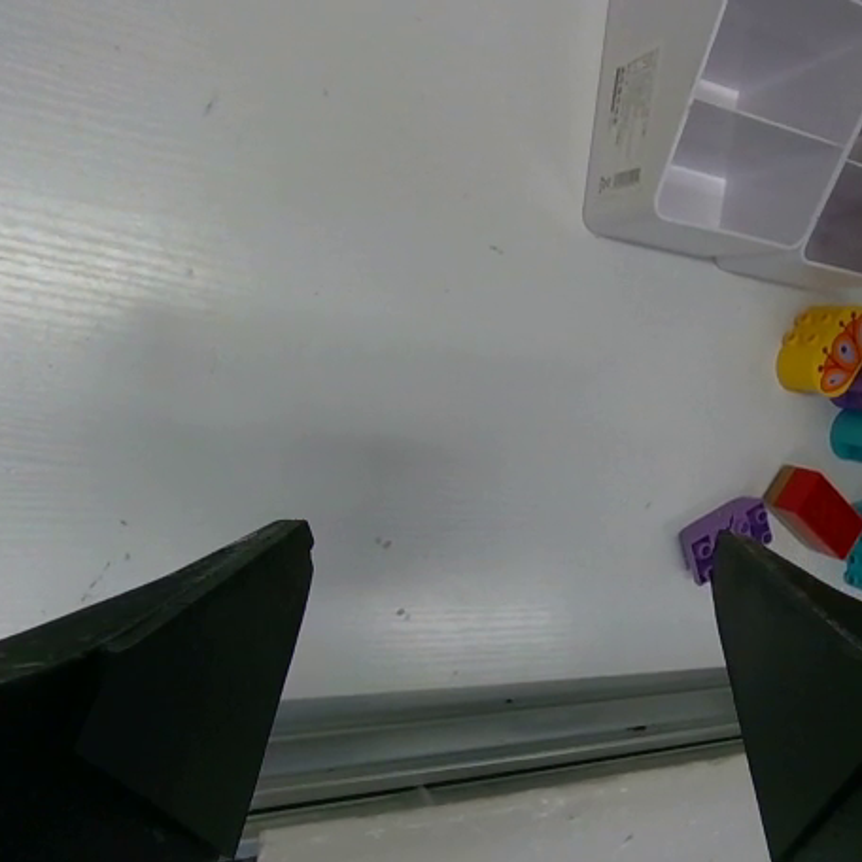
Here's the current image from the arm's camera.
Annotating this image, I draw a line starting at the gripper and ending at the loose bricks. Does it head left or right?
Right.
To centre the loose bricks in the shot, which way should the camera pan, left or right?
Right.
